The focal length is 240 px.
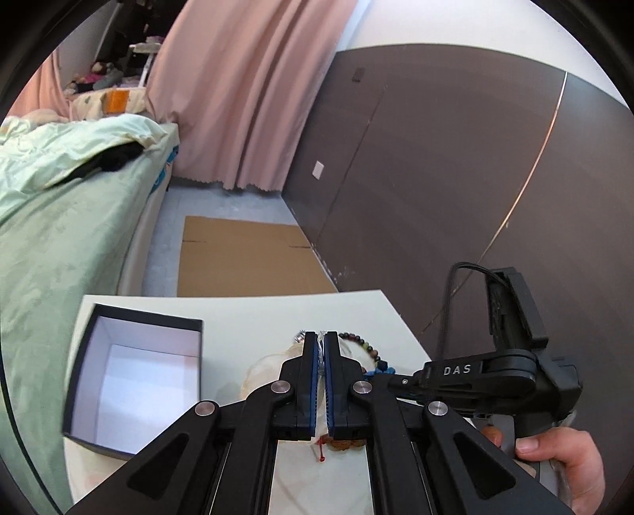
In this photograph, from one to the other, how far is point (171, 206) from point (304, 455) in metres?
1.36

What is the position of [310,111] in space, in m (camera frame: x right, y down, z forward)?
(-0.056, -1.044, 1.298)

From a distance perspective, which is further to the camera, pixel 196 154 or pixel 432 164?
pixel 196 154

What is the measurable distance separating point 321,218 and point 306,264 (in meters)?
0.25

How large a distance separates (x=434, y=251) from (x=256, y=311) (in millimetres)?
581

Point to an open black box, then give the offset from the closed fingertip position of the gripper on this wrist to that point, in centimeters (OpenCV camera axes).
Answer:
(135,380), offset (-15.9, 5.6, 2.2)

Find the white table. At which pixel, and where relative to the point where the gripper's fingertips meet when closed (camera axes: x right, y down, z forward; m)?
(254, 313), offset (-0.074, 0.008, 0.140)

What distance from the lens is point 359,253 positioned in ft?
3.15

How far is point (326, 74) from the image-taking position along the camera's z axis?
1.18m

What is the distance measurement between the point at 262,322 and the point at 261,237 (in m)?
0.99

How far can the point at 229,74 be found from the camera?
0.92 meters

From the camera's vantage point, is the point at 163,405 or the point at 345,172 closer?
the point at 163,405

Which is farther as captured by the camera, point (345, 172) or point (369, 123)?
point (345, 172)

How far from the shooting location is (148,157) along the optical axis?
1.791 ft

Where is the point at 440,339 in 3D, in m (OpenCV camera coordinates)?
(0.353, 0.186, 0.629)

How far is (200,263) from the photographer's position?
35.45 inches

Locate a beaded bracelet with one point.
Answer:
[363, 342]

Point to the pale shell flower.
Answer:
(262, 370)

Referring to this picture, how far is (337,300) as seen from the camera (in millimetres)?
338

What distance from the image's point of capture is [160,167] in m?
0.71

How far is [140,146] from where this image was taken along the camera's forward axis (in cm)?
48.5

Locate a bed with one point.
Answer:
(60, 222)
